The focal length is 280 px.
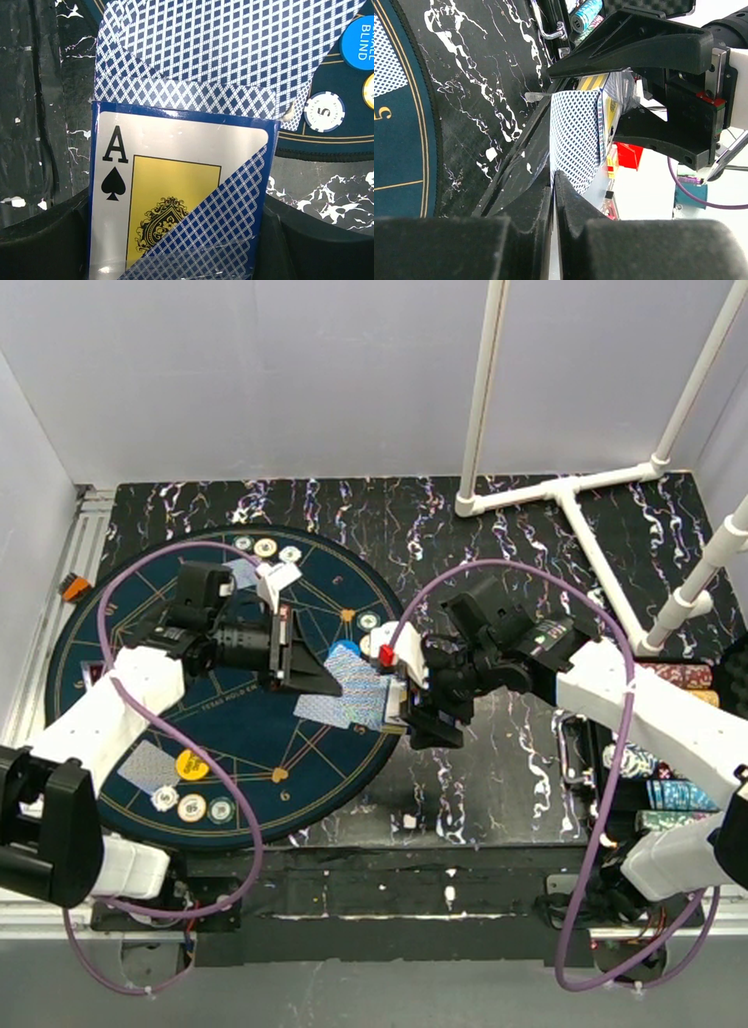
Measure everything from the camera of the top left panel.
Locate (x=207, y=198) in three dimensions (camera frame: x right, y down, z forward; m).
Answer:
(0.007, 0.021, 0.095)

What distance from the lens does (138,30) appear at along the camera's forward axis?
93mm

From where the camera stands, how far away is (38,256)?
66mm

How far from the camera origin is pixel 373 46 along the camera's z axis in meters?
0.268

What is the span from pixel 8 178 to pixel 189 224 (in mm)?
280

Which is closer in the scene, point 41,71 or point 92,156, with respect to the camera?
point 92,156

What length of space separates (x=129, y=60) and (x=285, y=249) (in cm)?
7.6

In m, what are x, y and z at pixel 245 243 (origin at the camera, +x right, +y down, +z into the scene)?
(0.020, 0.036, 0.095)

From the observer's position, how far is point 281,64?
9.0 centimetres

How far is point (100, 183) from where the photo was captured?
97mm

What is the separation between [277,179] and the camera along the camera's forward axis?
28.7 centimetres

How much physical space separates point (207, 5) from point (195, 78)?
24mm

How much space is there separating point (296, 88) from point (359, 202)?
25.8 cm

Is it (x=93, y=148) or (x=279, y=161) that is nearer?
(x=93, y=148)

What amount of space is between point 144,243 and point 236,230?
0.108 ft

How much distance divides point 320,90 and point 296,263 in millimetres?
244

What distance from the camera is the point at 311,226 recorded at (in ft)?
0.259

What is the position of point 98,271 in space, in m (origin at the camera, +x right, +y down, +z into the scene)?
(-0.033, 0.049, 0.100)

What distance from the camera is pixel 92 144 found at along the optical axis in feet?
0.315

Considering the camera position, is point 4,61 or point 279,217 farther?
point 4,61

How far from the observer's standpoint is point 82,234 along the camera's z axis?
9.6cm
